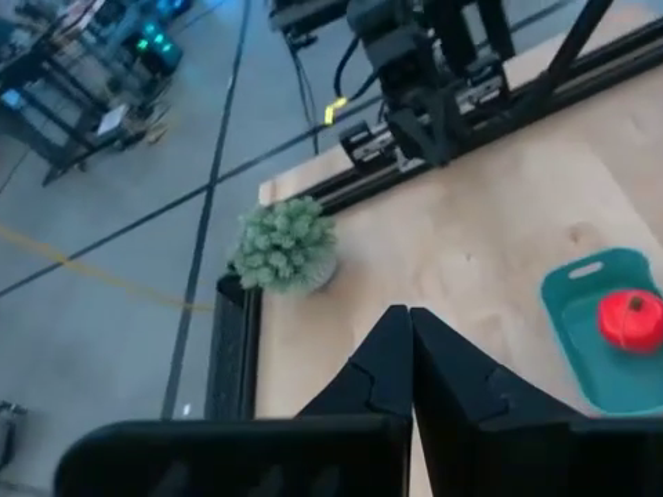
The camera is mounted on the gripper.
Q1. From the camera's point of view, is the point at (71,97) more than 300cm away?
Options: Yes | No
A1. Yes

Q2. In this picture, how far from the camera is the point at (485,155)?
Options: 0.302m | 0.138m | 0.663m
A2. 0.663m

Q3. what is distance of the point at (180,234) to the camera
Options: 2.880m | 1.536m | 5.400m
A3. 2.880m

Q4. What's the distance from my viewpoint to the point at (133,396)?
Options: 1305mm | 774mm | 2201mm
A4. 2201mm

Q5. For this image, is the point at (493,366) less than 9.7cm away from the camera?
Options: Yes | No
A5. Yes

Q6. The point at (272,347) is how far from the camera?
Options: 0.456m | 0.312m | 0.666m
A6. 0.666m

